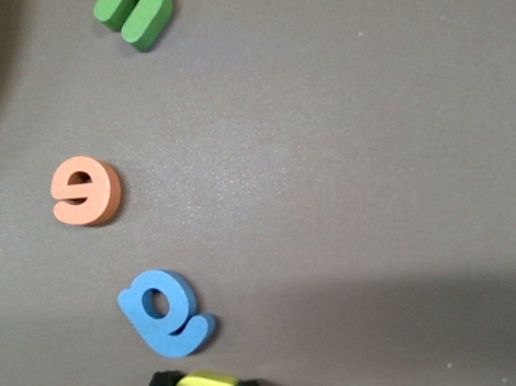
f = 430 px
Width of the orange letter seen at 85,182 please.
2.7 centimetres.

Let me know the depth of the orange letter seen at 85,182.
16.5 centimetres.

